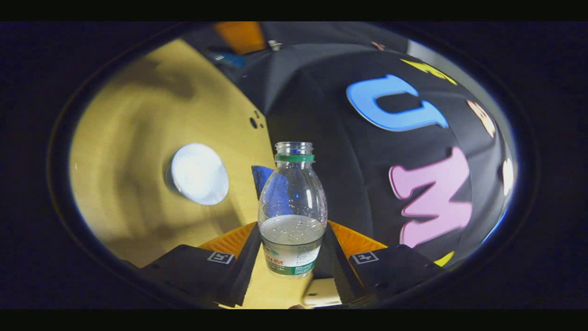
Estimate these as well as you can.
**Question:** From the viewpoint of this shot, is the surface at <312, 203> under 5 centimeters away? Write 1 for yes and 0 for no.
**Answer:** 0

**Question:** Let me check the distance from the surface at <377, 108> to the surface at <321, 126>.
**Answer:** About 25.3 centimeters, straight-line.

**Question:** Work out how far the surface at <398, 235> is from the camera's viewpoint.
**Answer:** 39.7 centimeters or so.

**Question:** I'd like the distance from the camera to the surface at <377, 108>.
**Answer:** The camera is 51.6 centimeters from the surface at <377, 108>.

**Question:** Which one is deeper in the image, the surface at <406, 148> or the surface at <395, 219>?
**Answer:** The surface at <406, 148> lies farther out.

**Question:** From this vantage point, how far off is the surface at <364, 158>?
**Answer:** Somewhere near 57.2 centimeters.

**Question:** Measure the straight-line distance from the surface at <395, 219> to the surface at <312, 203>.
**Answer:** Around 49.6 centimeters, point to point.

